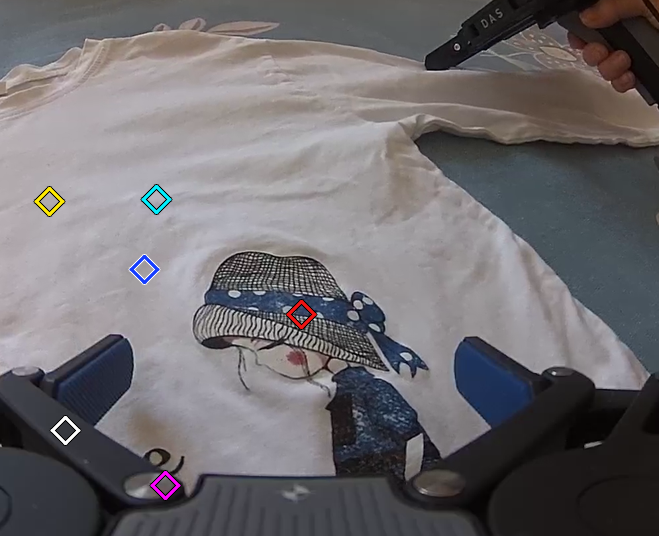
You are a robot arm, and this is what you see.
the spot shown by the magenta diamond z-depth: 63 mm
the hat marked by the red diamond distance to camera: 181 mm
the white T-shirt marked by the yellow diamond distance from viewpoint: 206 mm
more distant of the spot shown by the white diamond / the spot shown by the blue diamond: the spot shown by the blue diamond
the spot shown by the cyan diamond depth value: 219 mm
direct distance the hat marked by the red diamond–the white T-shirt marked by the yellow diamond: 133 mm
